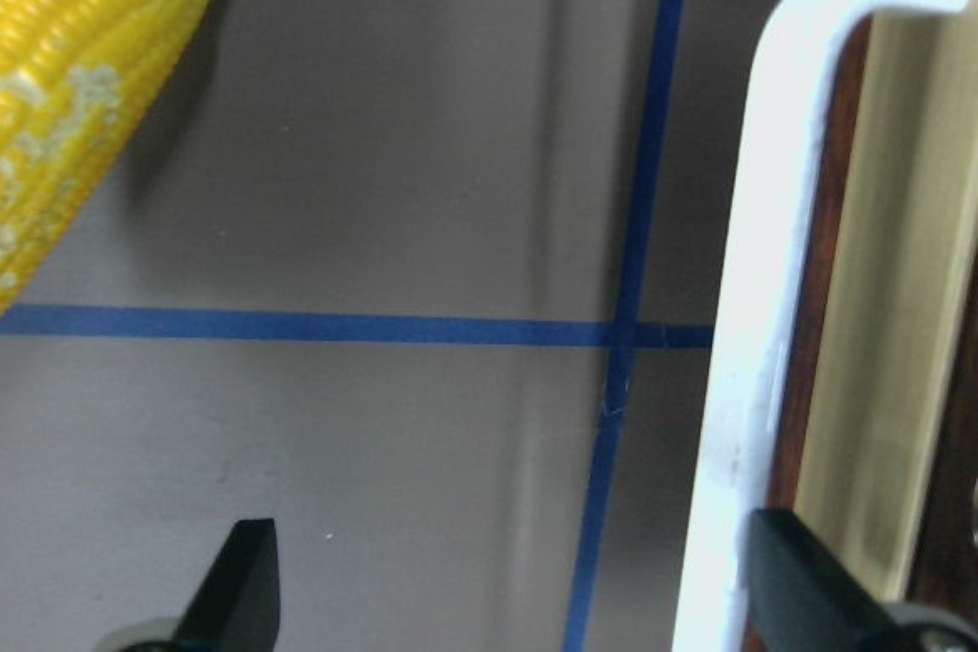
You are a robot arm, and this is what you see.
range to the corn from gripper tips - 15.3 cm
